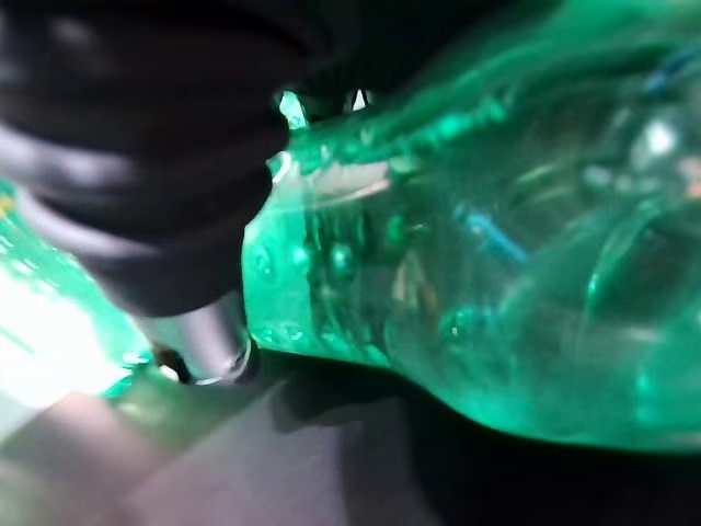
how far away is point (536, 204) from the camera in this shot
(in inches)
Point (536, 204) sits about 2.5 in away.
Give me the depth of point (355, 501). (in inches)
That's 4.1 in.
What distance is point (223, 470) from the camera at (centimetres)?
12.8 cm from the camera.
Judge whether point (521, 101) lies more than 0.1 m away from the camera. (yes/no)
no
